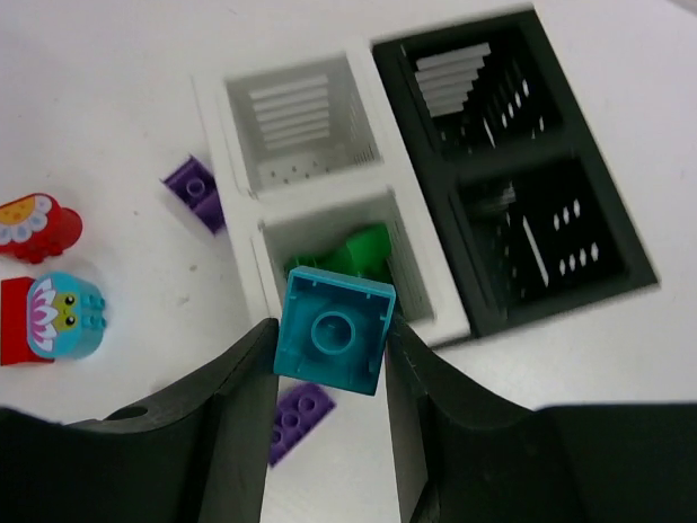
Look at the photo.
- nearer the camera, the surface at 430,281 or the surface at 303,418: surface at 430,281
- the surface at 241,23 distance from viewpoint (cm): 42
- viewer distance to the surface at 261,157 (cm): 35
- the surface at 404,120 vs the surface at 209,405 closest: surface at 209,405
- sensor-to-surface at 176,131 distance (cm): 39
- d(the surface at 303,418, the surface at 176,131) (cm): 27
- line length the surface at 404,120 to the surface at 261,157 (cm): 14
